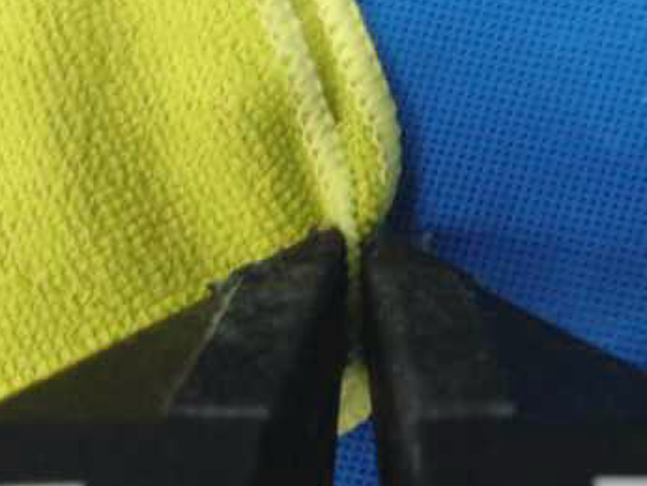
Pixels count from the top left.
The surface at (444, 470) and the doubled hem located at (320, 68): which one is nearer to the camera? surface at (444, 470)
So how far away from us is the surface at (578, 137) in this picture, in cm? 15.2
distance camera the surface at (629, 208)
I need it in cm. 15.2
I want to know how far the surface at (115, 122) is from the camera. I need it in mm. 143
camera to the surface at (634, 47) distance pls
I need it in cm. 15.0
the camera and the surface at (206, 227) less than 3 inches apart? No.
